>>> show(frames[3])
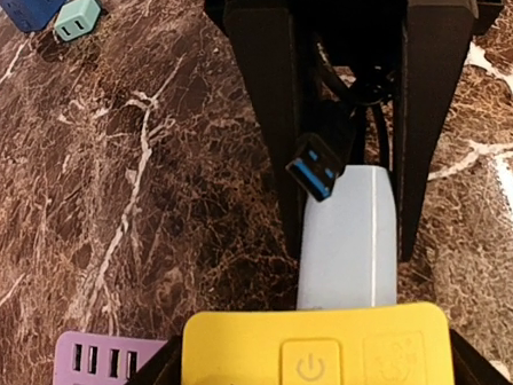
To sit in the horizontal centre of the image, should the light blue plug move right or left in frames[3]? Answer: right
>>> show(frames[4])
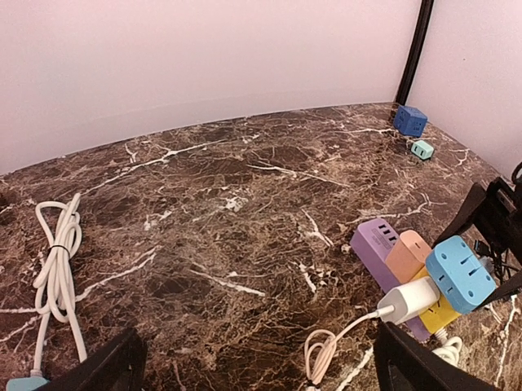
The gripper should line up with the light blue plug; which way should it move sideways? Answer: right
